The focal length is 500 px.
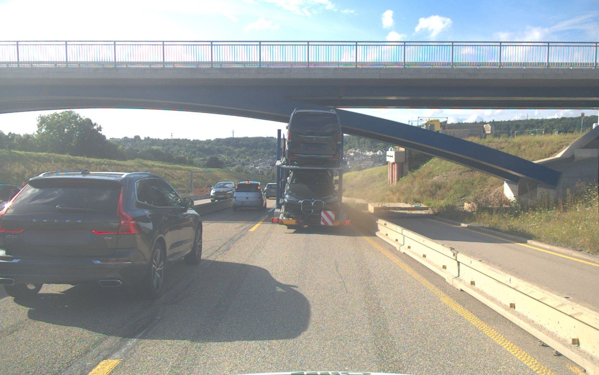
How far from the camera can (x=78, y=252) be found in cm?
521

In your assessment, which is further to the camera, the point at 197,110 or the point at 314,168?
the point at 197,110

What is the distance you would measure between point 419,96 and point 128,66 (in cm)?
1583

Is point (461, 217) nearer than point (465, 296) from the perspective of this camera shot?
No

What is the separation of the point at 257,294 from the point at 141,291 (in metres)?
1.70

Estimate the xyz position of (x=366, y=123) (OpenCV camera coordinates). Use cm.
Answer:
(352, -331, 2859)

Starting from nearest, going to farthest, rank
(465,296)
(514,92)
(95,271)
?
(95,271), (465,296), (514,92)

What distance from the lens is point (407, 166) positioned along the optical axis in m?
59.6

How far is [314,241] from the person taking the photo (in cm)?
1354

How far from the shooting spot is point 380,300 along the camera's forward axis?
264 inches

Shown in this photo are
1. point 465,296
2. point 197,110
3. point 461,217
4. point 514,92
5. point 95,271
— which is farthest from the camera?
point 197,110

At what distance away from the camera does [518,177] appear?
33.9m

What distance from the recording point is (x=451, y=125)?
208 ft

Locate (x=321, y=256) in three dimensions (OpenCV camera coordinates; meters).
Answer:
(0.38, 1.47, 10.84)

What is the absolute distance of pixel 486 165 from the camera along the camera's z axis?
3357 cm

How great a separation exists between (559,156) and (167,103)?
26.4 m

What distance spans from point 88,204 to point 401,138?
24743mm

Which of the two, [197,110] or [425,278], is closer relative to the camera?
[425,278]

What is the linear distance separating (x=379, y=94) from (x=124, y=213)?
79.9ft

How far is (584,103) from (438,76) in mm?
14174

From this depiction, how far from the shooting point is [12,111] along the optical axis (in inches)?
1320

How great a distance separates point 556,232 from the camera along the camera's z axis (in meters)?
13.5

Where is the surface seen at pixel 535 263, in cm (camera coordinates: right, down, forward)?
(460, 149, 1001)
